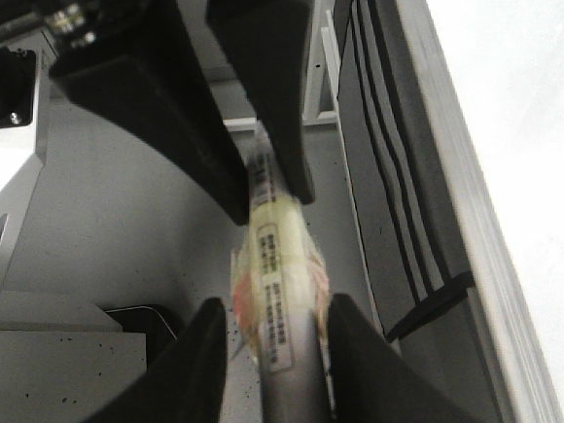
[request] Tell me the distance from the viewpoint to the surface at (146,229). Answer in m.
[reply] 1.160 m
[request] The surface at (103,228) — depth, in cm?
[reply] 115.9 cm
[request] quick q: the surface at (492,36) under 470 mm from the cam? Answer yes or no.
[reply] yes
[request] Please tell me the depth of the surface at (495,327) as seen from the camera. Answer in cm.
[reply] 23.9 cm
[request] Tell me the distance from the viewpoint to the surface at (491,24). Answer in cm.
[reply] 27.5 cm
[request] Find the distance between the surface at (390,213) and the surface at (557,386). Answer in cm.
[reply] 31.0 cm
